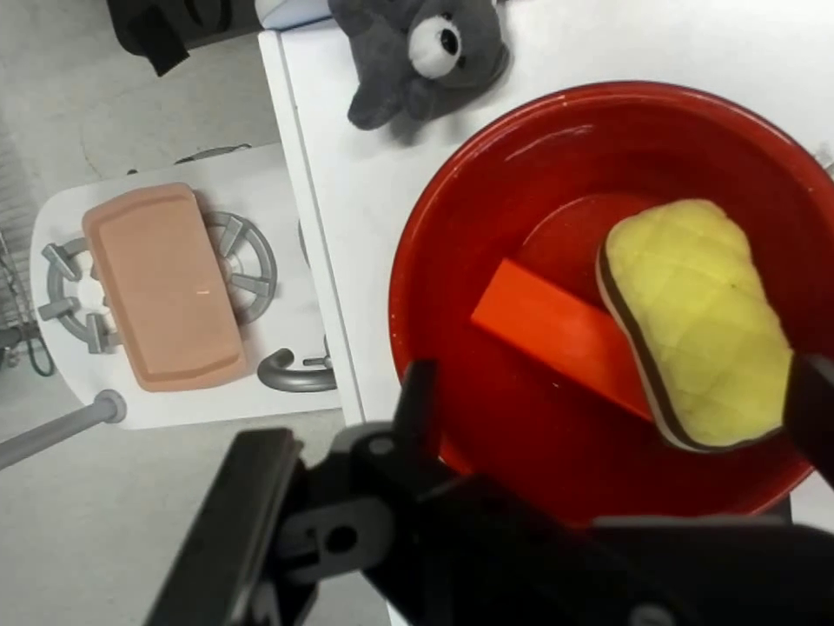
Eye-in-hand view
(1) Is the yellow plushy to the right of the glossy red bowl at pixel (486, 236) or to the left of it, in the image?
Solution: right
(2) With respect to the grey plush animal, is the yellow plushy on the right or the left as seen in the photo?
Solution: right
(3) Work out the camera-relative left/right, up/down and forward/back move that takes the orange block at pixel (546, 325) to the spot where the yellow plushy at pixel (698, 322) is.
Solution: right 2 inches, then up 0 inches, then back 2 inches
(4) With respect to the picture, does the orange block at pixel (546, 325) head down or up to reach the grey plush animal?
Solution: up
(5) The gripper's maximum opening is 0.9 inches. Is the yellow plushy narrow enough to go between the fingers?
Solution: no
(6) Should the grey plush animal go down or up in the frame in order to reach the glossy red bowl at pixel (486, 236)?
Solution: down
